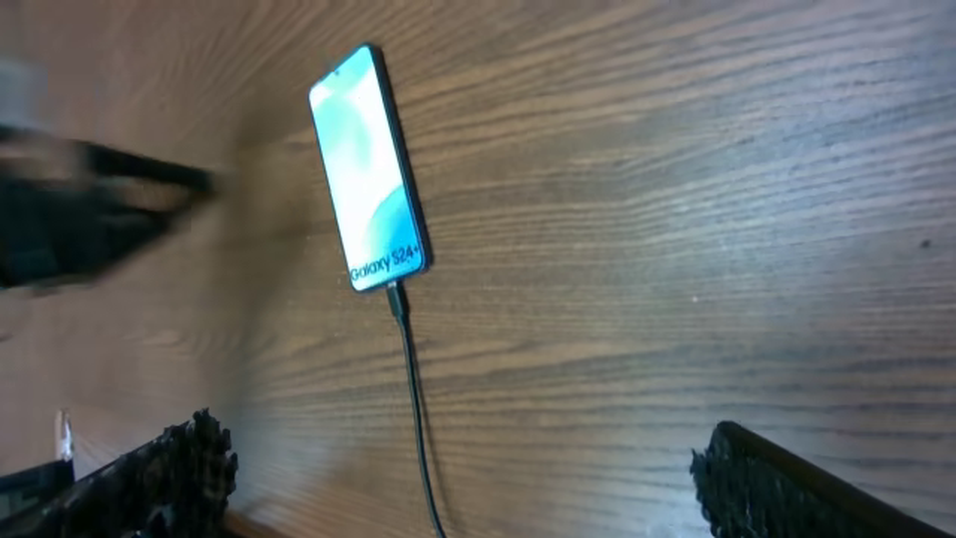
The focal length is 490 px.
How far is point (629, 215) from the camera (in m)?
0.24
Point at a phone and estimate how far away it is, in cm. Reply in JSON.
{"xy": [377, 208], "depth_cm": 32.5}
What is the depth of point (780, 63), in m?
0.20
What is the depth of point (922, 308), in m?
0.17
